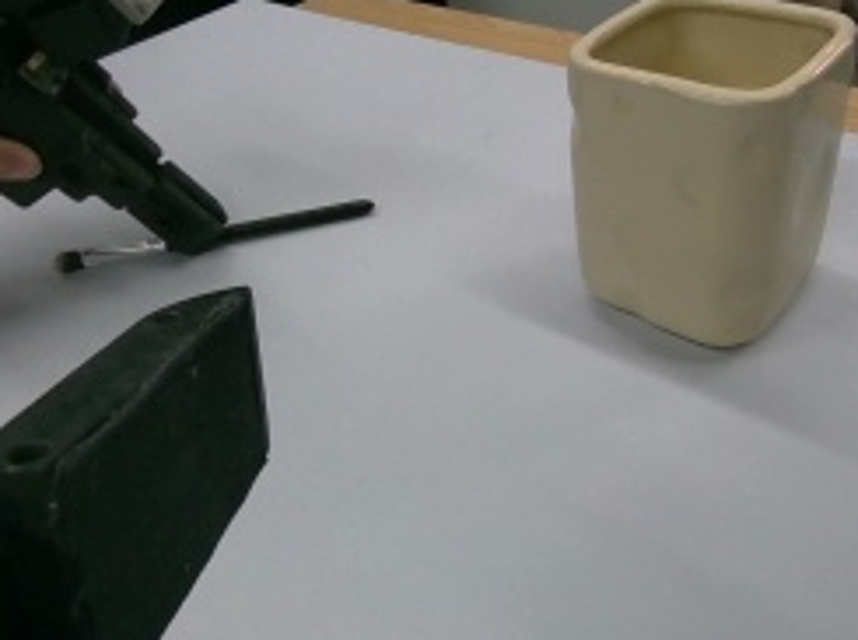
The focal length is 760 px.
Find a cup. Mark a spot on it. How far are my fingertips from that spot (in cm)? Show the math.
Where the fingertips would meet: at (598, 313), depth ≈ 11.2 cm
Cup: at (702, 183), depth ≈ 23.9 cm
Forward = object depth − fingertip depth = 23.9 − 11.2 = 12.7 cm
Right of the fingertips ≈ 4.3 cm
Down from the fingertips ≈ -3.3 cm
Total distance = √(forward² + right² + down²) = √(12.7² + 4.3² + (-3.3)²) = 13.8 cm
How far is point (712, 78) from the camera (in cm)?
30.4
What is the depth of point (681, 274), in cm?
26.7
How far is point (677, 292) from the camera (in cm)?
27.3
